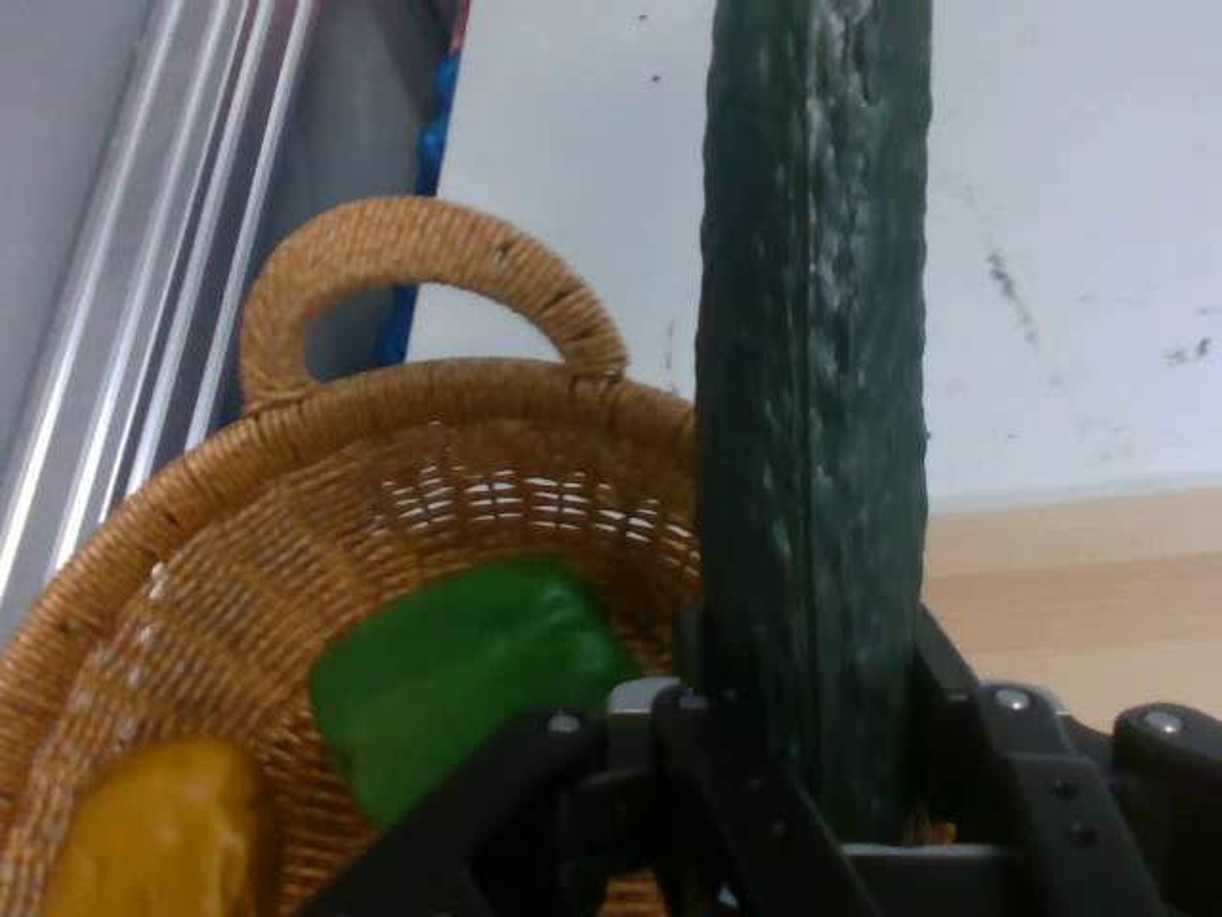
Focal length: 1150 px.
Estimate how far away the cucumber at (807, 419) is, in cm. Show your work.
True span ≈ 3.0 cm
Edges: (698, 418), (924, 421)
Apparent span = √((924 − 698)² + (421 − 418)²) = 226 px
Depth = focal length × true span ÷ apparent span = 1150 × 3.0 ÷ 226 = 15.3 cm
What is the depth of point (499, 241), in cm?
28.2
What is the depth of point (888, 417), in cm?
14.7
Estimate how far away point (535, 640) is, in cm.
28.2
